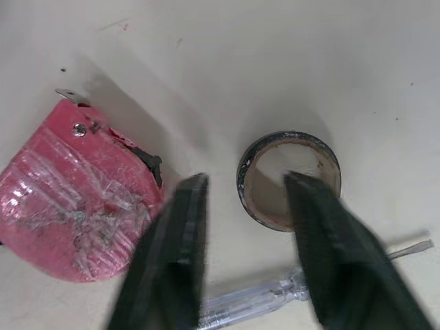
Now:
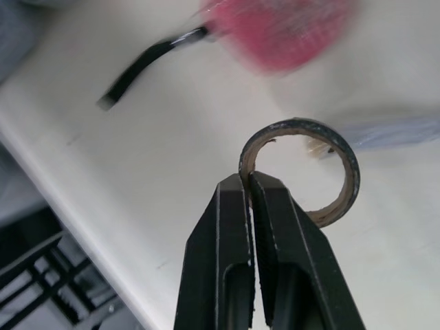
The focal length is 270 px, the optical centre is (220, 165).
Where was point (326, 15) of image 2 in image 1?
[125, 206]
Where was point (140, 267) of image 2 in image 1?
out of view
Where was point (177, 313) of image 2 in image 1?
on the gripper
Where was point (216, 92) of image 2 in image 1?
[27, 288]
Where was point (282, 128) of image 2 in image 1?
moved
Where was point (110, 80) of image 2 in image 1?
out of view
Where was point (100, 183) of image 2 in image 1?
out of view
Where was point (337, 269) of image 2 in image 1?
on the gripper
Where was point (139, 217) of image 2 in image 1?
out of view
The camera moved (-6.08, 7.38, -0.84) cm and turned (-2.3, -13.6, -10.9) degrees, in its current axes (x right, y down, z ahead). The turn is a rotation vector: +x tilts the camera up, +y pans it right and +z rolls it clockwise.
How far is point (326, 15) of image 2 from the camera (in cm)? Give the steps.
Same point in image 1: (125, 206)
Lens distortion: small
Corrected for the turn = (125, 206) rotated by (2.3, 13.6, 10.9) degrees = (188, 181)
Shift in y = 181 - 15 = 166 px
Pixels from centre = 181 - 165 = 16 px
Depth = (focal length * move down - pixels from centre * move ahead) / shift = (270 * 7.38 - 16 * (-0.84)) / 166 = (1992.6 - (-13.44)) / 166 = 2006.04 / 166 = 12.1 cm
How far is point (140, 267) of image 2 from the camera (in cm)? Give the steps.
Same point in image 1: out of view, so can't triangulate
Depth by eye ~ 17.8 cm
